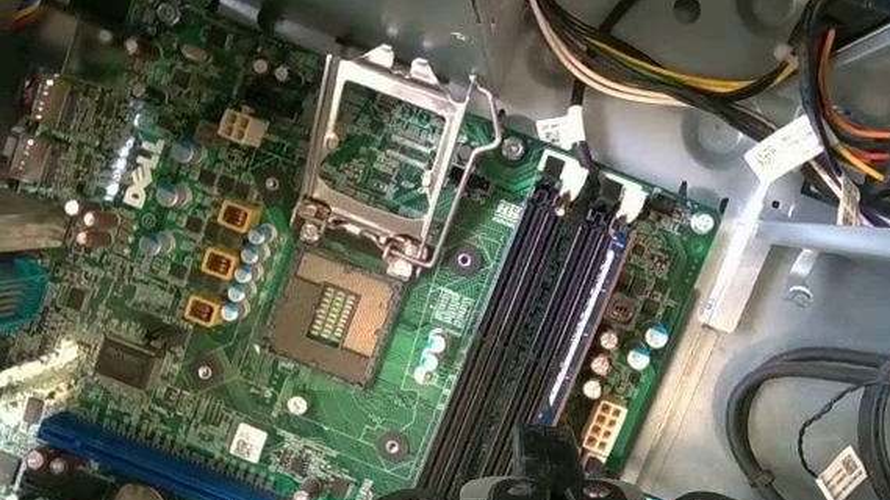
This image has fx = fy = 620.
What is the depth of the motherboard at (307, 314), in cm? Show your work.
True size ≈ 22.6 cm
Edges: (61, 237), (641, 419)
Size in pixels = √((641 - 61)² + (419 - 237)²) = 608 px
Depth = focal length × true size / size in pixels = 620 × 22.6 / 608 = 23.0 cm
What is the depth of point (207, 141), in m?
0.217
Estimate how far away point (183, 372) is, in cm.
23.0
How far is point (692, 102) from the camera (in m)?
0.216
